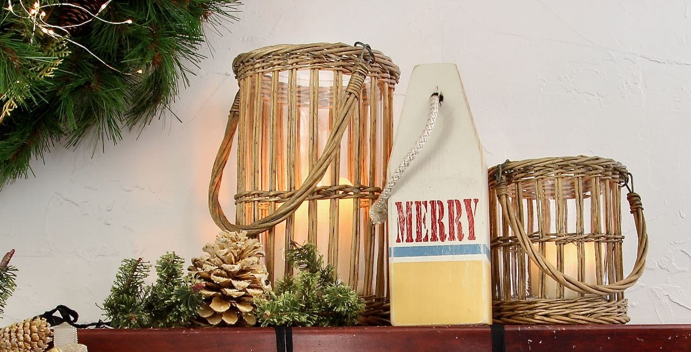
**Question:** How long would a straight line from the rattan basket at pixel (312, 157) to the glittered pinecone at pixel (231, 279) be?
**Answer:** 0.175 metres

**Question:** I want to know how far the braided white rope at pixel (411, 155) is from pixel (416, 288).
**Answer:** 0.139 metres

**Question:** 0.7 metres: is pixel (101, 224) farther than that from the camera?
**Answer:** yes

